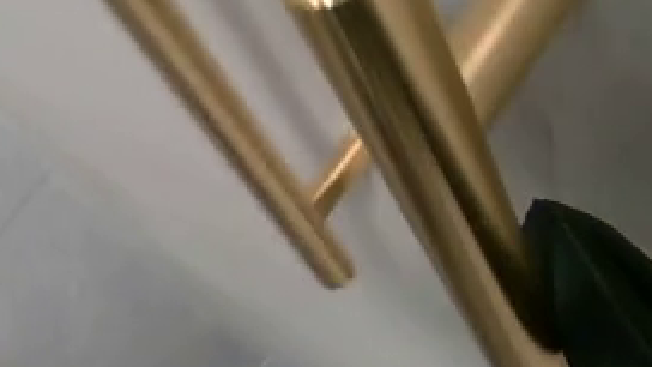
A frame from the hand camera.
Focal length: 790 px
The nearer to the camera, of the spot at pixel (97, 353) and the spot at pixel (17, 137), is the spot at pixel (17, 137).
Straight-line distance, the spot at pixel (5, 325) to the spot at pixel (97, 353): 4 inches.
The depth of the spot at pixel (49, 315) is 24 inches.
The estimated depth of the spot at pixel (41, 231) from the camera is 23 inches.
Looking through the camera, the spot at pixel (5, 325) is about 23 inches away.
